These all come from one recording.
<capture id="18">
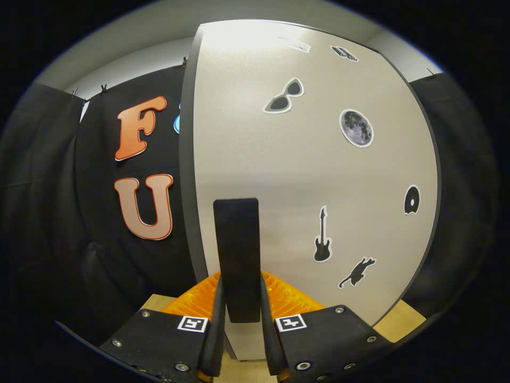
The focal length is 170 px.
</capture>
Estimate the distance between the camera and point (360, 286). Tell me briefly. 17.1 centimetres.
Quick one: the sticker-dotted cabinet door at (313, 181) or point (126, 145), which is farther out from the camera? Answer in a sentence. Point (126, 145), it's more distant.
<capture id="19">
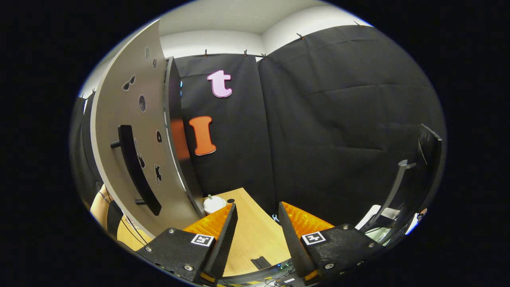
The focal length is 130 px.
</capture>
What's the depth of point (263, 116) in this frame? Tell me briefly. Looks like 38.5 centimetres.
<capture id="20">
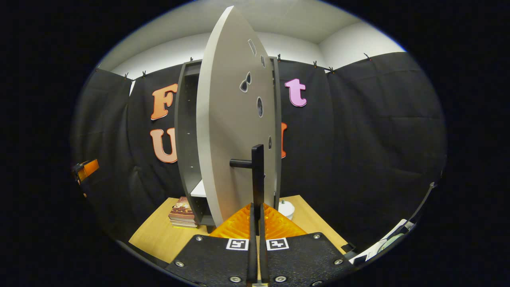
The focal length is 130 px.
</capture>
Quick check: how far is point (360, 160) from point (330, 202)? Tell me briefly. approx 19.9 centimetres
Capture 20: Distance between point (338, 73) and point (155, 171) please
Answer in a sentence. It's about 72.6 centimetres.
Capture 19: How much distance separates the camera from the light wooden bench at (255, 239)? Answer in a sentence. It's roughly 15.5 centimetres from the lens.
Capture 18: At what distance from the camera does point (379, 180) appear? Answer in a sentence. The depth is 15.9 centimetres.
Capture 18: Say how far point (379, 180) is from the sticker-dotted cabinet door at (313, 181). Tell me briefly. Estimated: 9.0 centimetres.
